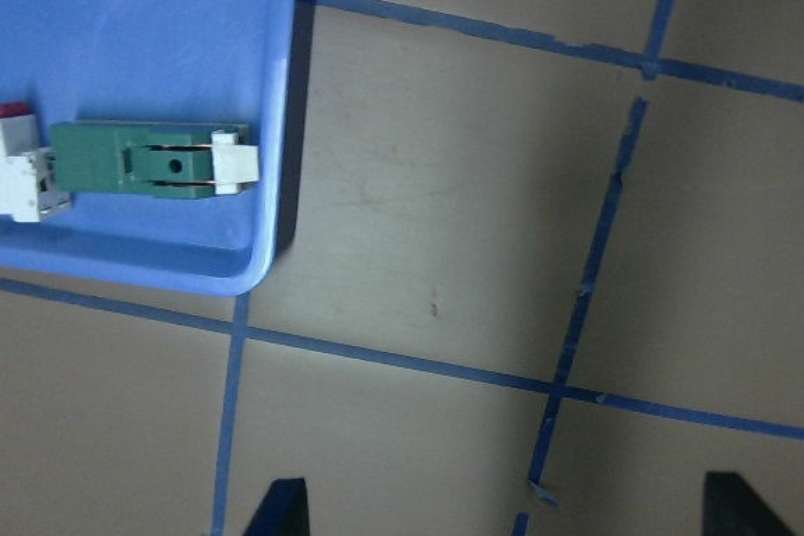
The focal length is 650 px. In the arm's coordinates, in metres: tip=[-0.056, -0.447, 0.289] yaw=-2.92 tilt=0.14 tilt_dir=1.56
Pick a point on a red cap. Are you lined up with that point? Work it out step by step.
Red cap: pixel (10, 109)
Spot straight below the gripper: (484, 232)
Error right in the picture ≈ -0.310 m
Error up in the picture ≈ 0.091 m
Picture right, in the arm's axes = (cos(yaw), sin(yaw)) = (cos(-2.92), sin(-2.92)) = (-0.976, -0.220)
Picture up, in the arm's axes = (-sin(yaw), cos(yaw)) = (0.220, -0.976)
Move = error right × picture right + error up × picture up = -0.310 × (-0.976, -0.220) + 0.091 × (0.220, -0.976) = (0.323, -0.021) m
New position = tip + move = (-0.056, -0.447) + (0.323, -0.021) = (0.267, -0.468) m
Length of the move = √(0.323² + (-0.021)²) = 0.324 m
Lined up (within 0.02 m)? 0.324 ≥ 0.02, so no
